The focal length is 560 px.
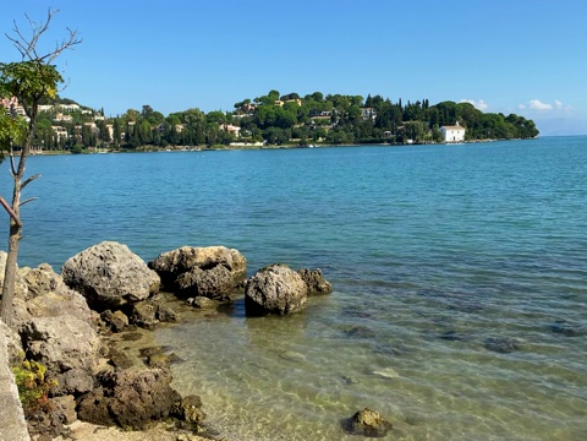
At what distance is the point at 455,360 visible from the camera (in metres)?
13.6

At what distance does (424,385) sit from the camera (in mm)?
12358

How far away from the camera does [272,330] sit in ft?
54.5

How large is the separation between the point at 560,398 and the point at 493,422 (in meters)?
1.82

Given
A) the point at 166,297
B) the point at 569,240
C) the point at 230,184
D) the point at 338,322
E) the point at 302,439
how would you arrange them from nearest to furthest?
the point at 302,439 < the point at 338,322 < the point at 166,297 < the point at 569,240 < the point at 230,184

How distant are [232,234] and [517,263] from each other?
16.3m

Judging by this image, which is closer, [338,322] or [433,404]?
[433,404]

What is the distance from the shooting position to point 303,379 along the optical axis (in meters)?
12.9

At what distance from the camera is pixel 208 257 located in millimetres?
21560

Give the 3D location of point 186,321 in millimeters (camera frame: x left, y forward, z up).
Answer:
(3381, 17842, -3189)

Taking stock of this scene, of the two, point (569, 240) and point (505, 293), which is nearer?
point (505, 293)

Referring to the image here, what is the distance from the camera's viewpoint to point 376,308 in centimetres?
1802

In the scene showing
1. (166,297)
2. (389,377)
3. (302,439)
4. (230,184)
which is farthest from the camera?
(230,184)

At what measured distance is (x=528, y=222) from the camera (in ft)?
108

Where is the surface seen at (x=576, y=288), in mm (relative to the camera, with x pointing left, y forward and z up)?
(-9447, 18731, -2267)

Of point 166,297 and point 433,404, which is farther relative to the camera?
point 166,297

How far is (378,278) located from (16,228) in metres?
13.0

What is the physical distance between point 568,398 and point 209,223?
95.4 ft

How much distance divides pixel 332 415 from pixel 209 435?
242cm

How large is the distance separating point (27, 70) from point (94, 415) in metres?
7.46

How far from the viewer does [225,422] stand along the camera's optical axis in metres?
11.1

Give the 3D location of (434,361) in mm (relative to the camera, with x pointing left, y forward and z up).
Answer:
(-3404, 13557, -3405)

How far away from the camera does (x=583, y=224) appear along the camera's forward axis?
31.0 metres
